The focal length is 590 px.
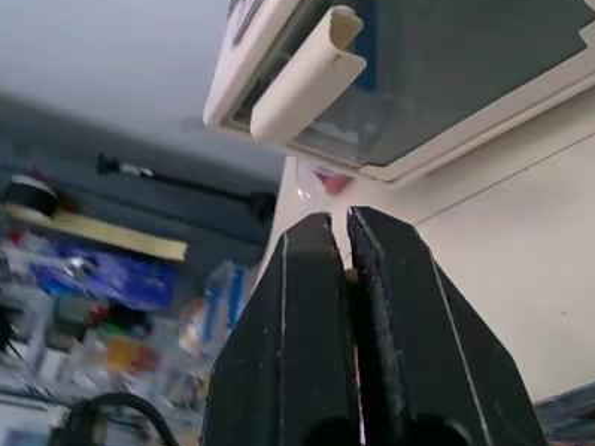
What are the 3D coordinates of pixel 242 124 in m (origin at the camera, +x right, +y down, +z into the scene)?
(-0.042, -0.075, 0.445)

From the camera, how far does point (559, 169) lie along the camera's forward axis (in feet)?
1.144

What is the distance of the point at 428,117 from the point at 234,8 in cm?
18.5

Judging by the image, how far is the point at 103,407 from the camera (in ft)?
0.852

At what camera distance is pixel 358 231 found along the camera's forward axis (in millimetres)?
87

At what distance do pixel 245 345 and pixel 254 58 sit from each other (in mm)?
307

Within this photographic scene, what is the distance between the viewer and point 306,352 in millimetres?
63

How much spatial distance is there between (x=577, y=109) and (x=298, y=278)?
0.331m

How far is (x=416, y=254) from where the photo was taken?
77 mm

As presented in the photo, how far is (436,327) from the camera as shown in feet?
0.219

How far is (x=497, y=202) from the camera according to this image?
39.8cm

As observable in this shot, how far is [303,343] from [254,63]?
317mm

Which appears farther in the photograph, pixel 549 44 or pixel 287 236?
pixel 549 44

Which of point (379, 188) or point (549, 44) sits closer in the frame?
point (549, 44)

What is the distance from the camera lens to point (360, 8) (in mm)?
291

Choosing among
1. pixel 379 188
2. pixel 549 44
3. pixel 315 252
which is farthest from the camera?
pixel 379 188

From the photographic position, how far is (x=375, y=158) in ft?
1.498

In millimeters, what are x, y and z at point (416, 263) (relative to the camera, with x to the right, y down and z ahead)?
(15, 5, 75)

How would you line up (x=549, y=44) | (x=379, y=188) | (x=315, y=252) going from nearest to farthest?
(x=315, y=252), (x=549, y=44), (x=379, y=188)

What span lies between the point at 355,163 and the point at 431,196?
70 mm

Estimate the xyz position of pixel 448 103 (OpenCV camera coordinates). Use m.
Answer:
(0.093, -0.074, 0.359)

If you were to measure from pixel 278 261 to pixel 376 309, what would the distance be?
1.5 cm
